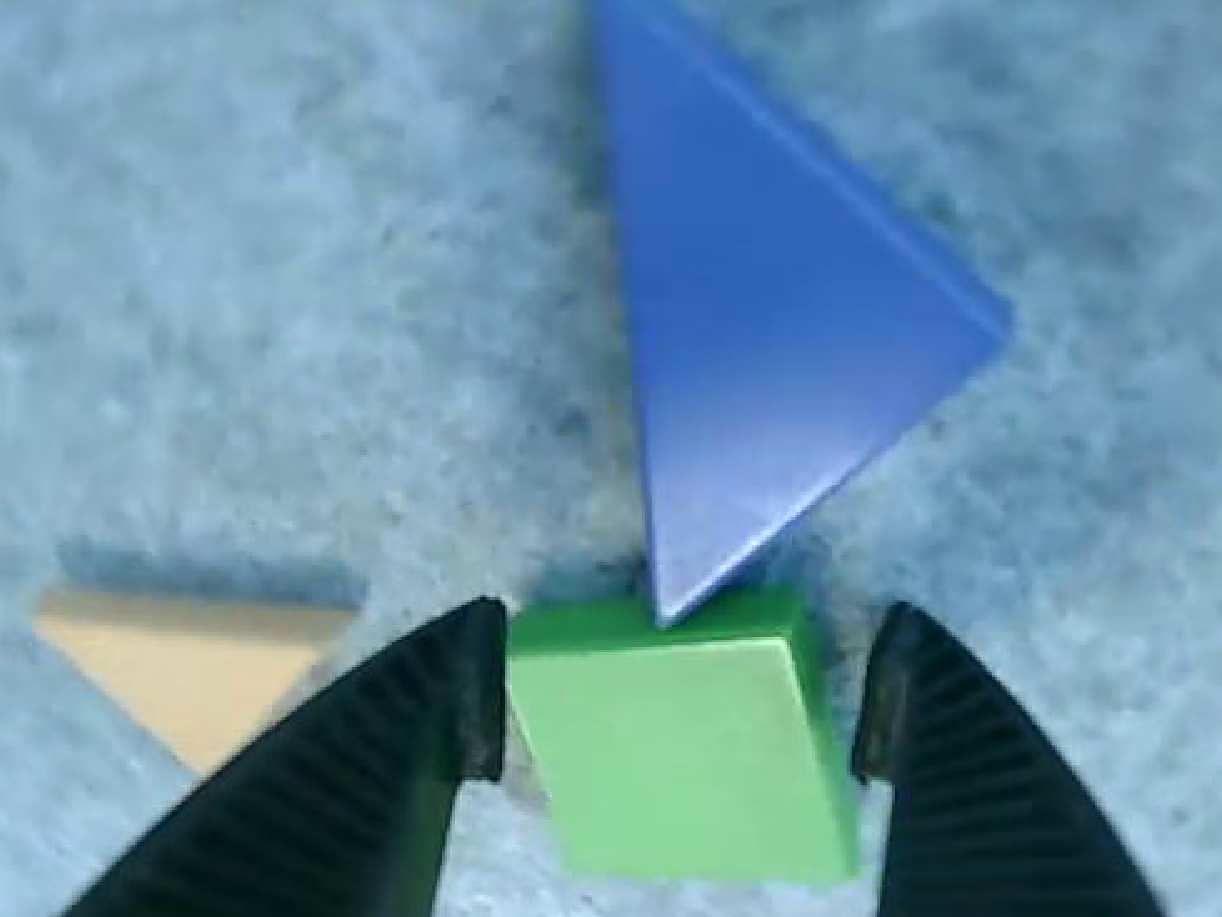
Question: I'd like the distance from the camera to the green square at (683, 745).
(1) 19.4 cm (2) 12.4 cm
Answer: 2

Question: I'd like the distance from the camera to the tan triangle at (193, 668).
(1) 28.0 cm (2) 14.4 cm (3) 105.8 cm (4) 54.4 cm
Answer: 2

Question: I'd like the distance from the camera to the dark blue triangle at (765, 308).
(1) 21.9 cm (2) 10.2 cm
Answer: 2

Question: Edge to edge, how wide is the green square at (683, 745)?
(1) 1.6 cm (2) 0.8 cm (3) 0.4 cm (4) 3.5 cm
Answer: 4

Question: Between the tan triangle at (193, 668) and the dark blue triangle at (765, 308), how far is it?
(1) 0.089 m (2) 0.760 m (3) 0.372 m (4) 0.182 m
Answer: 1

